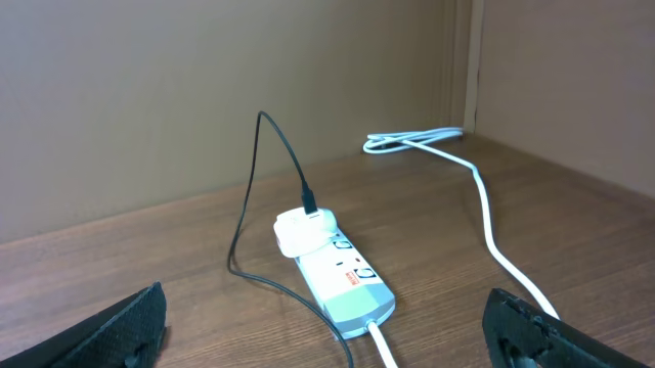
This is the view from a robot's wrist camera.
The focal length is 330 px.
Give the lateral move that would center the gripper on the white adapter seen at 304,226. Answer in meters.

About 0.023 meters left.

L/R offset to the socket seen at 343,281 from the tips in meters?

I'd say 0.017 meters right.

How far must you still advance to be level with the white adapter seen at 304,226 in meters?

Still 0.237 meters.

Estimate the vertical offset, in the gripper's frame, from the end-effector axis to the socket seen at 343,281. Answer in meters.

Move 0.150 meters down.

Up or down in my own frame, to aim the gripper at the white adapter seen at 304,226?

Go down.

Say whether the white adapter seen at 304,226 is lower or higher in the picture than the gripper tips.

The white adapter seen at 304,226 is higher in the picture.

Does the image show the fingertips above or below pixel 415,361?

In the image, the fingertips are above pixel 415,361.

